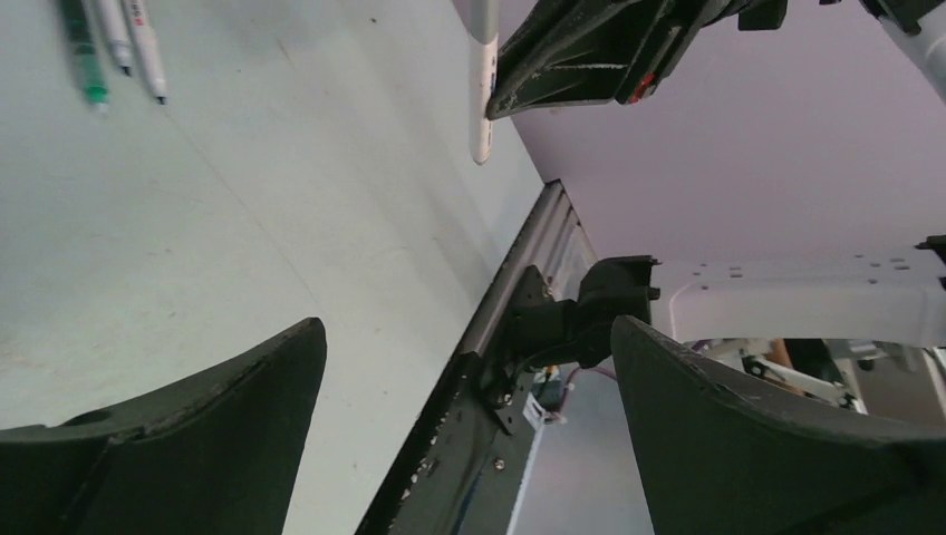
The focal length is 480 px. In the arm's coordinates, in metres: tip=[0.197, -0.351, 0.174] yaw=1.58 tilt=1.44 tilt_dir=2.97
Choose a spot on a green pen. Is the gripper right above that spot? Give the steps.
Green pen: at (84, 50)
Where the gripper would land: (199, 395)
Gap right in the picture ≈ -0.098 m
Gap up in the picture ≈ 0.145 m
Picture right, in the arm's axes = (cos(yaw), sin(yaw)) = (cos(1.58), sin(1.58)) = (-0.009, 1.000)
Picture up, in the arm's axes = (-sin(yaw), cos(yaw)) = (-1.000, -0.009)
Move = gap right * picture right + gap up * picture up = -0.098 * (-0.009, 1.000) + 0.145 * (-1.000, -0.009) = (-0.144, -0.099) m
New position = tip + move = (0.197, -0.351) + (-0.144, -0.099) = (0.053, -0.450) m
Length of the move = sqrt((-0.144)^2 + (-0.099)^2) = 0.175 m
Lined up (within 0.02 m)? 0.175 >= 0.02, so no
